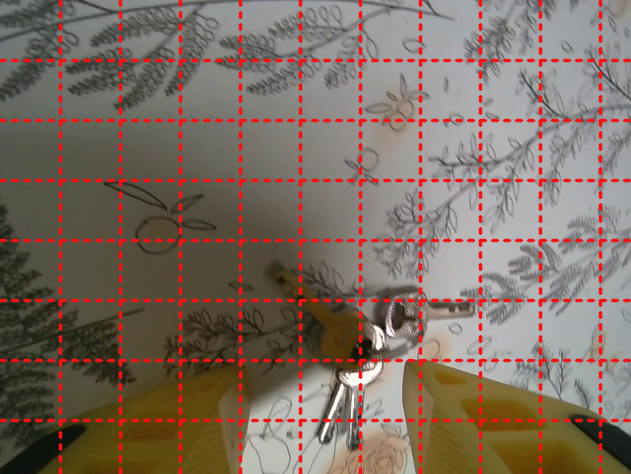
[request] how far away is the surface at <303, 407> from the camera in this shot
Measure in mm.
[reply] 104 millimeters or so.
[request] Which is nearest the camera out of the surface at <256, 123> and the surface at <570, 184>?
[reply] The surface at <256, 123>, it seems.
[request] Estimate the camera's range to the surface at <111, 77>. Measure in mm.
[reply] The surface at <111, 77> sits about 69 millimeters away.
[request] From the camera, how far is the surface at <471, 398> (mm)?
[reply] 71 millimeters from the camera.
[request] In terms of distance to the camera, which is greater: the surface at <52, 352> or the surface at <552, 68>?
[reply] The surface at <552, 68> is further away.
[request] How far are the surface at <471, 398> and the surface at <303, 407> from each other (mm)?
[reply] Best guess: 49 millimeters.
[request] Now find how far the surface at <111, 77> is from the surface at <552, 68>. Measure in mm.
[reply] Roughly 124 millimeters in a straight line.
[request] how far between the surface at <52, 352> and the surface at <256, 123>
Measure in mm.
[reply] Roughly 61 millimeters.
